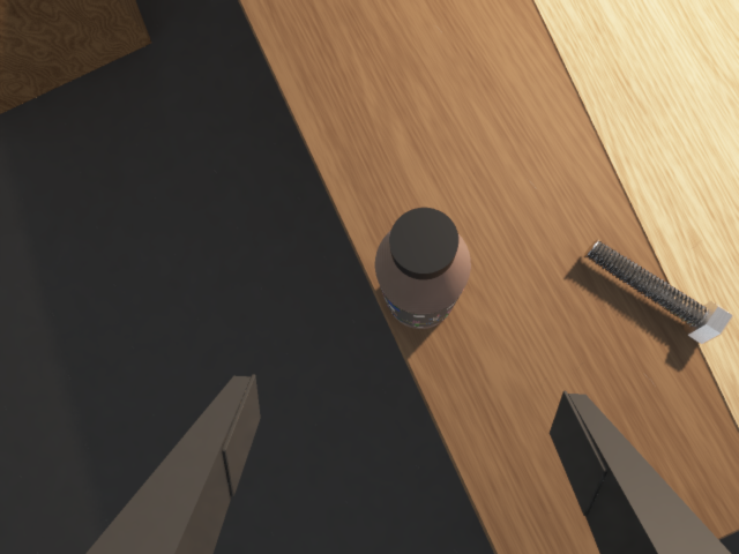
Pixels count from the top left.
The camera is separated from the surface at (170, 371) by 42.5 inches.
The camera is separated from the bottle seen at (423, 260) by 7.3 inches.
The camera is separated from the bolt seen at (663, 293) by 11.1 inches.
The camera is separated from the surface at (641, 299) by 12.0 inches.
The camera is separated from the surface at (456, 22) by 14.5 inches.
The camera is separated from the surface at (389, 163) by 13.6 inches.
